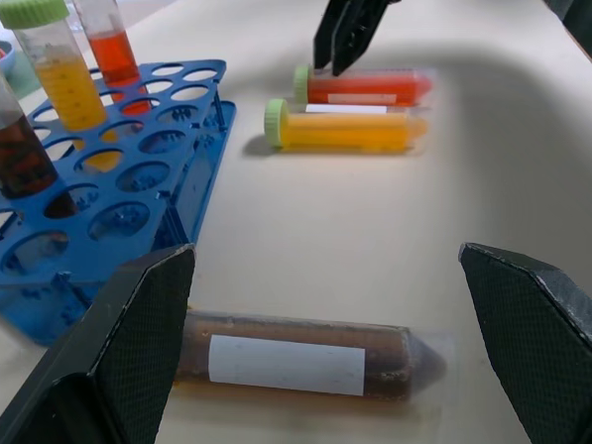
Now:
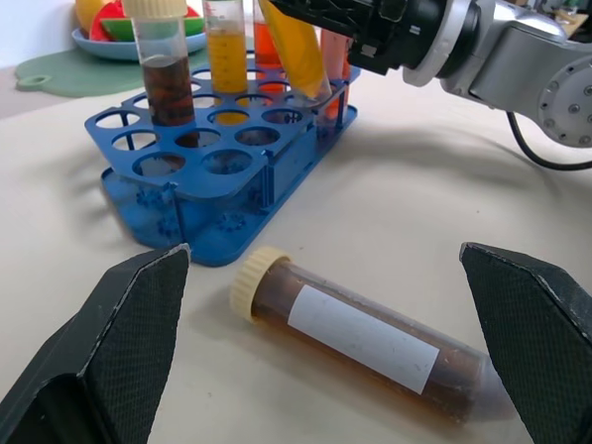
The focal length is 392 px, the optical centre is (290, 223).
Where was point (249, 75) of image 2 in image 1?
[104, 100]
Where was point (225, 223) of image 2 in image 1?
hidden
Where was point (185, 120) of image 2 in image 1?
[48, 181]
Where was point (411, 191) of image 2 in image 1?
[321, 179]
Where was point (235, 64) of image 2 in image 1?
[85, 95]
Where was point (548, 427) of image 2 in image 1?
on the gripper
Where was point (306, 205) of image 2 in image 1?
[223, 230]
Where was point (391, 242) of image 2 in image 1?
[324, 242]
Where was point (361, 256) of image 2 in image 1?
[301, 269]
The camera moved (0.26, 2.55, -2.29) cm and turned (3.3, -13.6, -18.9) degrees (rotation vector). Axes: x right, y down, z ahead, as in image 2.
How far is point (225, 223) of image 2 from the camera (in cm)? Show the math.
Match in image 1: hidden, so can't triangulate
Estimated depth ≈ 23.6 cm
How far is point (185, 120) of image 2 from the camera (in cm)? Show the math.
Match in image 1: (48, 181)
Lens distortion: small
Corrected for the turn = (48, 181) rotated by (-3.3, 13.6, 18.9) degrees = (181, 153)
Parallax in y = 153 − 120 = 33 px
Pixels from centre = 153 − 223 = -70 px
Depth = (focal length × move down − pixels from centre × move ahead) ÷ parallax = (392 × 2.55 − (-70) × (-2.29)) ÷ 33 = (999.6 − 160.3) ÷ 33 = 839.3 ÷ 33 = 25.4 cm
